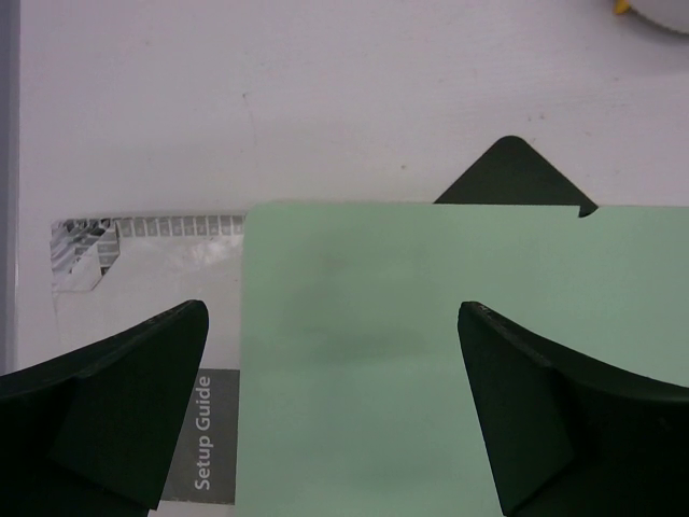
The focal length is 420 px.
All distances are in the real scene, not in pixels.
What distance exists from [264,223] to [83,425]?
0.19m

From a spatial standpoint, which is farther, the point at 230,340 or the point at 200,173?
the point at 200,173

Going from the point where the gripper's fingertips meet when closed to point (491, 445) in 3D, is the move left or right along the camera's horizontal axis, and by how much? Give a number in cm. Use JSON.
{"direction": "right", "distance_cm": 4.7}

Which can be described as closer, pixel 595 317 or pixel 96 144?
pixel 595 317

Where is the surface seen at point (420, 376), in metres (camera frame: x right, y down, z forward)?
(0.043, 0.067, 0.250)

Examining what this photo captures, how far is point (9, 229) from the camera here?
12.22 inches

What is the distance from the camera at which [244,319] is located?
260 mm

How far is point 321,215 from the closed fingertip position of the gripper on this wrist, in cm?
12.1

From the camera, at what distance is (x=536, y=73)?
0.27m

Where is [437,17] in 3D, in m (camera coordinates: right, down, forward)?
(0.061, -0.167, 0.283)

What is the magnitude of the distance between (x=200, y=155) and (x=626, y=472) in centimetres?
29.4

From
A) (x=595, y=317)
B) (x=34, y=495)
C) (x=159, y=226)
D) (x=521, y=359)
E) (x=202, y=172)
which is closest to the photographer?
(x=34, y=495)

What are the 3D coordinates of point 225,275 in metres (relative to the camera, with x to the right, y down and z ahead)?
(-0.078, 0.007, 0.268)

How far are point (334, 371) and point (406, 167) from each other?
0.14 meters

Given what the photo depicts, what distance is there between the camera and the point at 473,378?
135 millimetres

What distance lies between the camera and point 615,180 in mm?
259

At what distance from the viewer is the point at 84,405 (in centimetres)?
8.2

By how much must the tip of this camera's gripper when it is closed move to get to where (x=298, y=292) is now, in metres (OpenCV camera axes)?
(-0.024, 0.001, 0.110)

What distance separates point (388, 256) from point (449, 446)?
117 millimetres

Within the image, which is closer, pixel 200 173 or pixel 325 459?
pixel 325 459

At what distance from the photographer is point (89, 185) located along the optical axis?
0.30m

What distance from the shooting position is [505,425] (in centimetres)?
10.8

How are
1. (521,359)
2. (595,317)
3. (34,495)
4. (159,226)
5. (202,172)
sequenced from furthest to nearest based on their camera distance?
(202,172)
(159,226)
(595,317)
(521,359)
(34,495)

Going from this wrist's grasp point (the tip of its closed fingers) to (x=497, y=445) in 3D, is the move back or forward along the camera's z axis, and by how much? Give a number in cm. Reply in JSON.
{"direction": "back", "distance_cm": 3.6}

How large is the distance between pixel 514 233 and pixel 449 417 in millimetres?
116

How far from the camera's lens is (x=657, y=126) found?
25.9 cm

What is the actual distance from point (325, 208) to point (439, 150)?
85 millimetres
